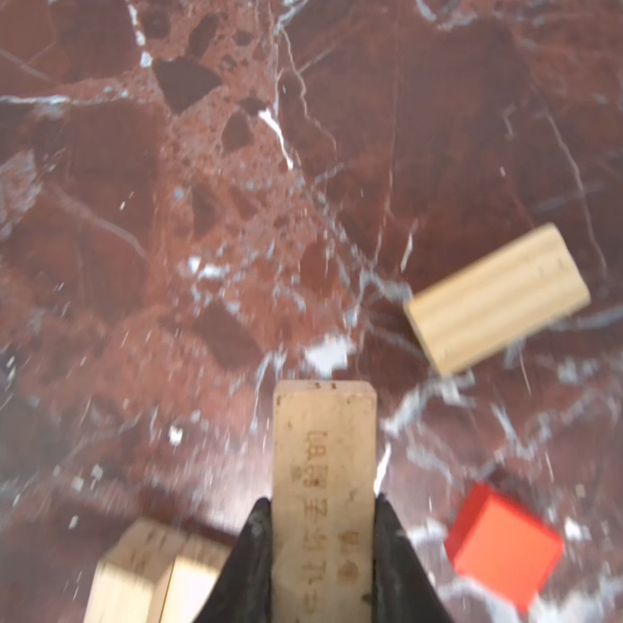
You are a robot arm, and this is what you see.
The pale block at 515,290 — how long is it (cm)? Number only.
6.2
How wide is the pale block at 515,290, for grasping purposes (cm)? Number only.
3.1
